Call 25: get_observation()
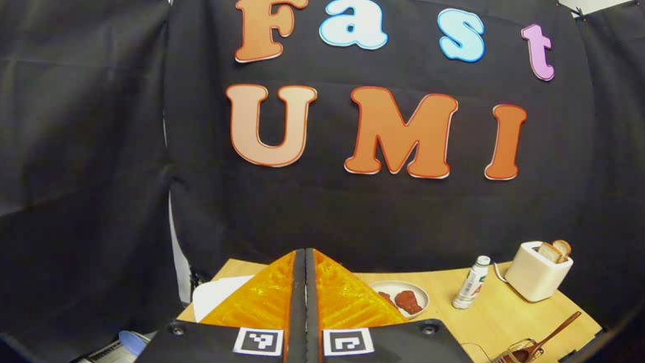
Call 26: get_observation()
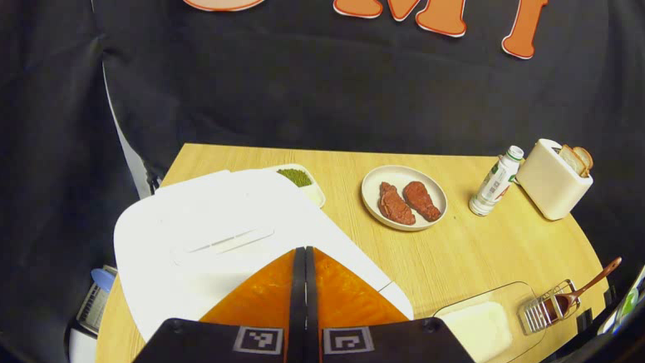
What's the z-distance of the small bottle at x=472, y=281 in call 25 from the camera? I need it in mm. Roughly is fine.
602 mm.
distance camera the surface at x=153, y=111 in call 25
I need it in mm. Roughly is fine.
783 mm.
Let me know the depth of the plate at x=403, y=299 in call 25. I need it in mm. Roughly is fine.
662 mm.
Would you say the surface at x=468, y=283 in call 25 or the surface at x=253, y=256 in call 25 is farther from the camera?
The surface at x=253, y=256 in call 25.
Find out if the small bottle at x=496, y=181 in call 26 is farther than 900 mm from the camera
No.
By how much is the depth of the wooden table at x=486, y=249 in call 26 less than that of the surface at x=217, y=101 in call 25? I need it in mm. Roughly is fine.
411 mm.
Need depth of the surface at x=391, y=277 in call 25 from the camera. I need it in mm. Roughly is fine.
812 mm.
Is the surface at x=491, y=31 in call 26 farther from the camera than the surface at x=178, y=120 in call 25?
No.
